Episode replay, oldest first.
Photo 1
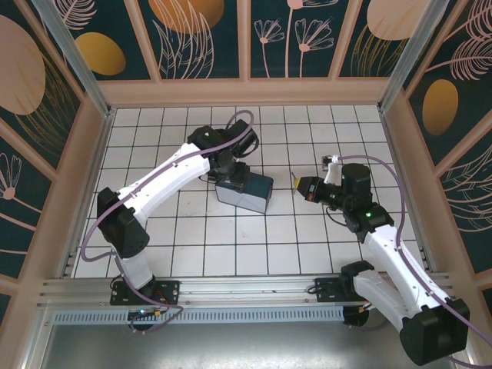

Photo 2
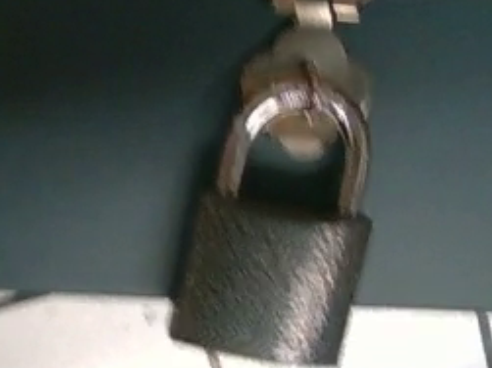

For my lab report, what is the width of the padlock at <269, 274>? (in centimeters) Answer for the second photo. around 3.1 centimetres
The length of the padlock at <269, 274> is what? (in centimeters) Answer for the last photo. around 5.1 centimetres
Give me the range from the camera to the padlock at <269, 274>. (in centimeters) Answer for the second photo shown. around 14.0 centimetres
